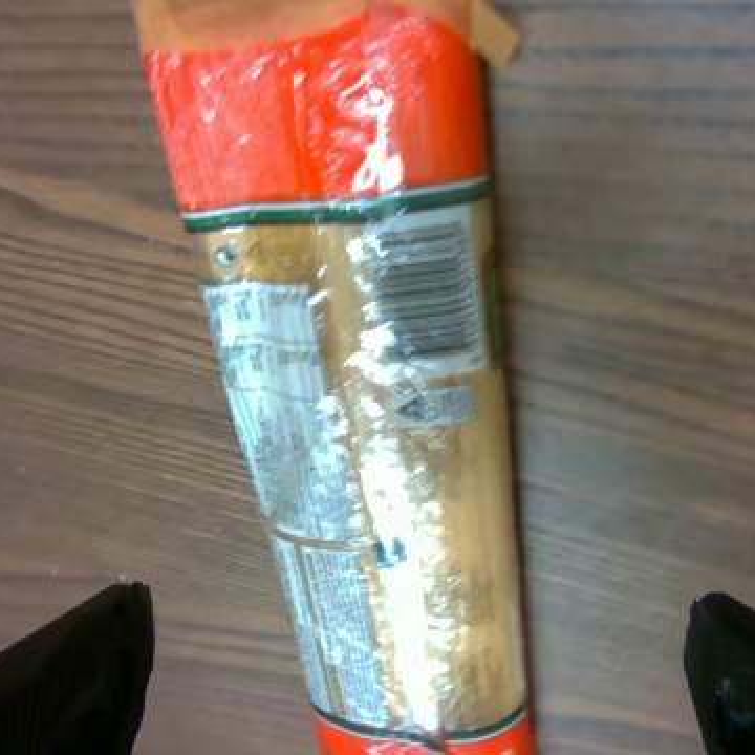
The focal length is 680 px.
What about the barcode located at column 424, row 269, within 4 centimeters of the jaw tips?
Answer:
No.
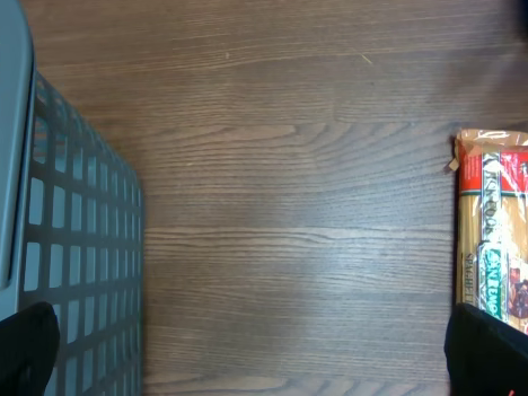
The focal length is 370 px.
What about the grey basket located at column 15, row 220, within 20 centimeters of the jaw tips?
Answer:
Yes.
